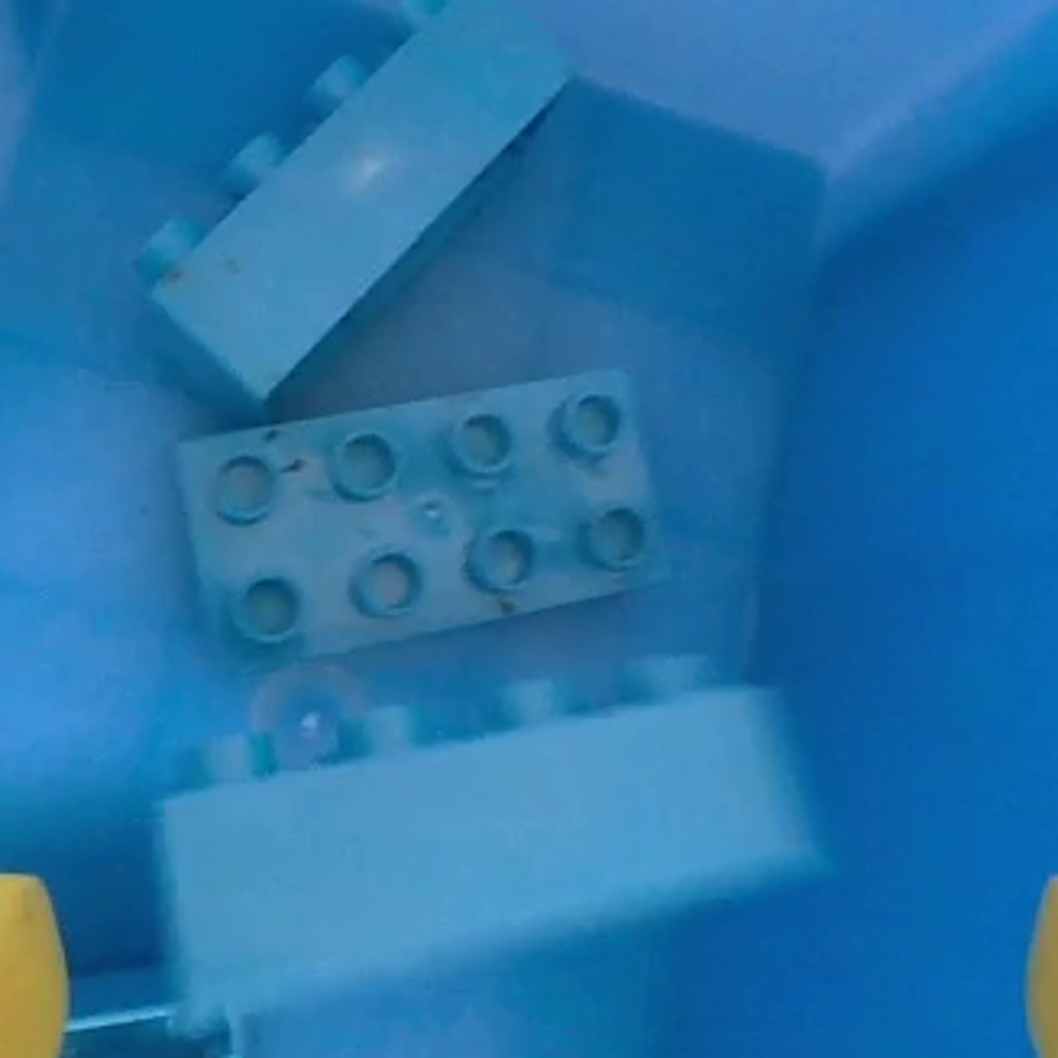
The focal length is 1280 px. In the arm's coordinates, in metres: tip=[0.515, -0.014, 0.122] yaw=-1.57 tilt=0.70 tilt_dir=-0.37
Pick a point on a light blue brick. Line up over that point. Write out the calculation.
Light blue brick: at (412, 855)
Where the gripper would land: (406, 864)
Offset right in the picture ≈ 0.001 m
Offset up in the picture ≈ 0.001 m
Picture right, in the arm's axes = (cos(yaw), sin(yaw)) = (cos(-1.57), sin(-1.57)) = (0.001, -1.000)
Picture up, in the arm's axes = (-sin(yaw), cos(yaw)) = (1.000, 0.001)
Move = offset right × picture right + offset up × picture up = 0.001 × (0.001, -1.000) + 0.001 × (1.000, 0.001) = (0.001, -0.001) m
Goal = tip + move = (0.515, -0.014) + (0.001, -0.001) = (0.516, -0.015) m
Distance to move = √(0.001² + (-0.001)²) = 0.001 m
Already lined up (within 0.02 m)? 0.001 < 0.02, so yes
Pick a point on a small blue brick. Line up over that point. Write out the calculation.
Small blue brick: at (341, 208)
Where the gripper would land: (406, 864)
Offset right in the picture ≈ -0.008 m
Offset up in the picture ≈ 0.080 m
Picture right, in the arm's axes = (cos(yaw), sin(yaw)) = (cos(-1.57), sin(-1.57)) = (0.001, -1.000)
Picture up, in the arm's axes = (-sin(yaw), cos(yaw)) = (1.000, 0.001)
Move = offset right × picture right + offset up × picture up = -0.008 × (0.001, -1.000) + 0.080 × (1.000, 0.001) = (0.080, 0.008) m
Goal = tip + move = (0.515, -0.014) + (0.080, 0.008) = (0.595, -0.006) m
Distance to move = √(0.080² + 0.008²) = 0.080 m
Already lined up (within 0.02 m)? 0.080 ≥ 0.02, so no
